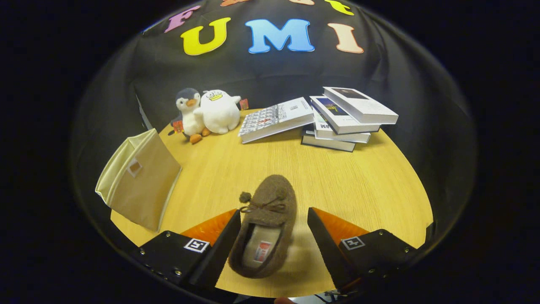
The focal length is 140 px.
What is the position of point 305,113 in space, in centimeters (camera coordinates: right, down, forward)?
(9.5, -14.9, 38.8)

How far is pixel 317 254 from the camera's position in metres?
0.187

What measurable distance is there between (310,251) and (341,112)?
1.390ft

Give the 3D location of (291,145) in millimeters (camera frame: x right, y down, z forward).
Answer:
(56, -42, 423)

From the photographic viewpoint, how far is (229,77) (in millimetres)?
628

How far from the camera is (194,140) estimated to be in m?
0.486

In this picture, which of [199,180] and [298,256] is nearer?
[298,256]

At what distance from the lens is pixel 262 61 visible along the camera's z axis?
0.566 meters

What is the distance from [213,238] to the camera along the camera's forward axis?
0.263 feet

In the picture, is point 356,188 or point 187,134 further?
point 187,134

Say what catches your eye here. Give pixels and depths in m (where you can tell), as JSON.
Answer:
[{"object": "brown slipper", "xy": [266, 223], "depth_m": 0.181}, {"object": "beige fabric box", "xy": [141, 179]}, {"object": "plush penguins", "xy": [207, 112], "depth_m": 0.446}, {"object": "counter", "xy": [358, 181], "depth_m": 0.297}, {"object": "books", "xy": [333, 118], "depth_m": 0.354}]

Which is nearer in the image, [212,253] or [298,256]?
[212,253]

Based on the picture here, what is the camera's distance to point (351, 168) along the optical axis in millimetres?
329

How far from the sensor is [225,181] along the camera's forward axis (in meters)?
0.348

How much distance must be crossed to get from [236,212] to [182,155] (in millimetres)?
450

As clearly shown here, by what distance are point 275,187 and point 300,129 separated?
0.995 feet

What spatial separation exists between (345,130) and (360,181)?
0.158 m

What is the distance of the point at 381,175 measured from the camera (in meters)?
0.295
